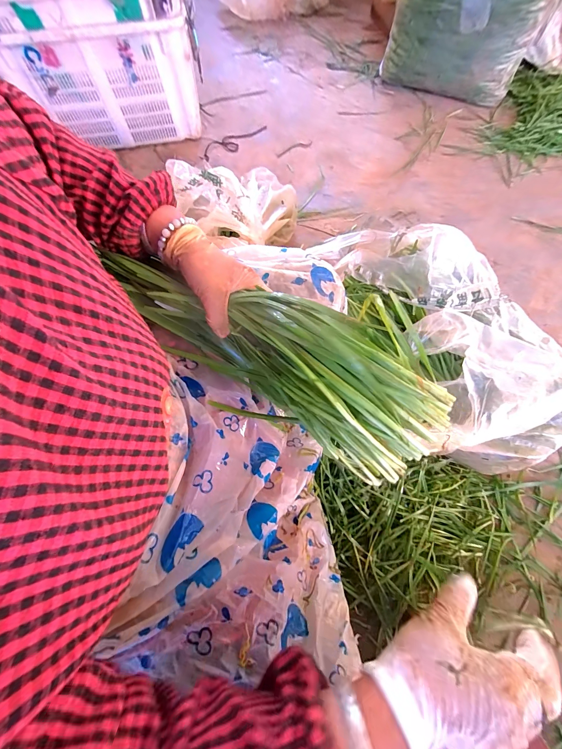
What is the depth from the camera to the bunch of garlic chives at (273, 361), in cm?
34.3
